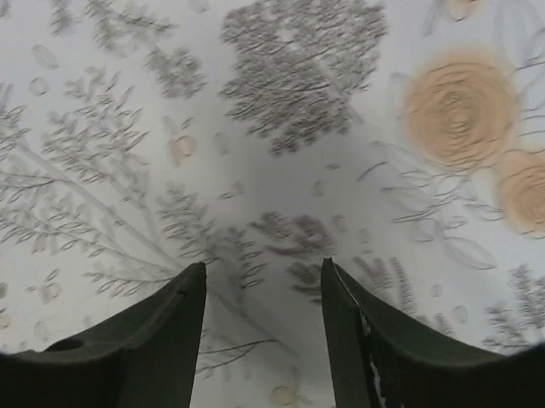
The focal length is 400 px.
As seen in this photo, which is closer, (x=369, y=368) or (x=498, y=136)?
(x=369, y=368)

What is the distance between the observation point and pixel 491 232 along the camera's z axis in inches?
5.72

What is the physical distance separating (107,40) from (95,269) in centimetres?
8.9

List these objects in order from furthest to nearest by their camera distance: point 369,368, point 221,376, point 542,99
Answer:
point 221,376 > point 542,99 > point 369,368

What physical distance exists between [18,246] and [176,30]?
108 mm

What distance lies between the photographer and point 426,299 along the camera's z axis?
15.0 centimetres

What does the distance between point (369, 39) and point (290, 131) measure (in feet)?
0.138

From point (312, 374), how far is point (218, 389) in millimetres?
40

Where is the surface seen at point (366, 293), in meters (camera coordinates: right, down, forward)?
(0.026, 0.025, 0.110)

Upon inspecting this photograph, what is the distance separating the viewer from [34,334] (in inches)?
6.49

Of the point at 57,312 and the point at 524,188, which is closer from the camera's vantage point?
the point at 524,188

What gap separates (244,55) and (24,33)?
86mm

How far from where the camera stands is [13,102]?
0.509 feet

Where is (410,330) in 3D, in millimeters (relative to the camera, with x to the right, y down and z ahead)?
(29, 27, 83)

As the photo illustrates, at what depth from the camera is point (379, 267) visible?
0.492ft

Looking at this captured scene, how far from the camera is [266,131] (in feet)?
0.487

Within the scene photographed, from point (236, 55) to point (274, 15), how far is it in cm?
1.9

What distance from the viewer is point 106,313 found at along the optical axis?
16.1 centimetres

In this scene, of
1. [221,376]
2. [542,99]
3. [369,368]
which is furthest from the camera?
[221,376]

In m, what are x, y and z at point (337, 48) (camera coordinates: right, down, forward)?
(0.023, -0.055, 0.143)

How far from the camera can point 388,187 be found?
14.7 centimetres

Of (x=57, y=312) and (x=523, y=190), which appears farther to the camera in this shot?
(x=57, y=312)

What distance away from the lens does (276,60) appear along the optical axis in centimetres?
14.6
